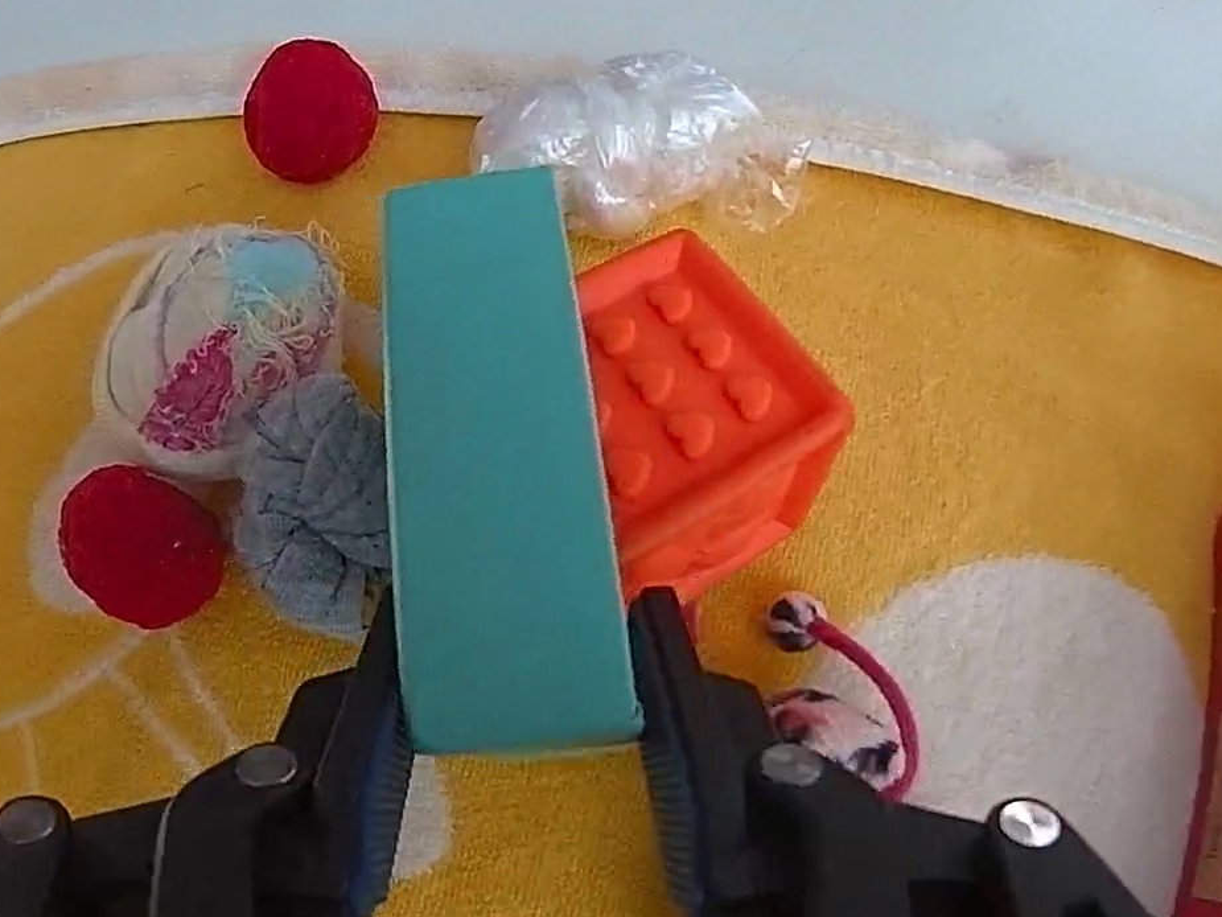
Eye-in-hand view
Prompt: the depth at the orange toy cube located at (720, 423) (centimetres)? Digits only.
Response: 13.4

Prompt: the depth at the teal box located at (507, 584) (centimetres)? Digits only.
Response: 10.2

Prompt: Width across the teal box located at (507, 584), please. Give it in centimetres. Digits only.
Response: 2.8

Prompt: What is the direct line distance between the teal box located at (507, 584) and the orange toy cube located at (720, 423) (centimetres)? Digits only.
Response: 5.2

